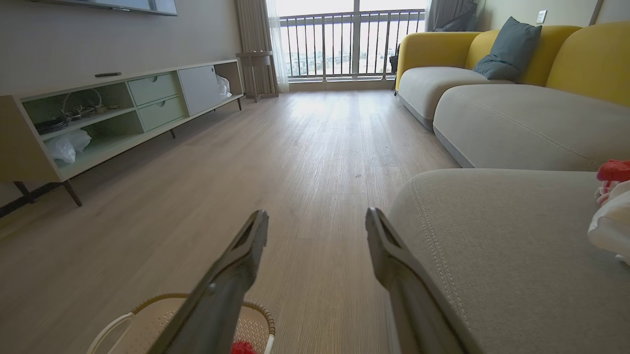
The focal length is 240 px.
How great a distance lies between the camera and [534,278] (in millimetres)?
239

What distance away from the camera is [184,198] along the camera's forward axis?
1125 millimetres

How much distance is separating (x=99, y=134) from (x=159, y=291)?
126.2 centimetres

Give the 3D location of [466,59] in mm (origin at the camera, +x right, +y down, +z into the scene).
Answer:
(1433, -1117, 2265)

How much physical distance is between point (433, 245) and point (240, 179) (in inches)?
41.68

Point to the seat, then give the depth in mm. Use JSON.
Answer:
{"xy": [491, 255], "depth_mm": 278}

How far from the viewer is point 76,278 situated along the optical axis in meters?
0.747

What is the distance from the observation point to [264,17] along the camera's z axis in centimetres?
311.2

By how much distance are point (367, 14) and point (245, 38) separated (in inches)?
65.28

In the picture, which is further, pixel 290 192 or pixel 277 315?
pixel 290 192

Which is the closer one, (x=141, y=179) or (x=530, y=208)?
(x=530, y=208)

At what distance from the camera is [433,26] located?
9.834 feet

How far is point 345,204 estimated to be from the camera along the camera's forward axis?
3.285ft

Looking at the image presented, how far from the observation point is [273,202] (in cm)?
104.1

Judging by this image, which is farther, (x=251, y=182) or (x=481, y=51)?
(x=481, y=51)

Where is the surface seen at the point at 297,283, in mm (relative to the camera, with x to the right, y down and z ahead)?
(-47, 296, 683)

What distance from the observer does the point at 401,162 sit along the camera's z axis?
1299 mm

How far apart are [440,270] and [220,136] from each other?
1.903 meters
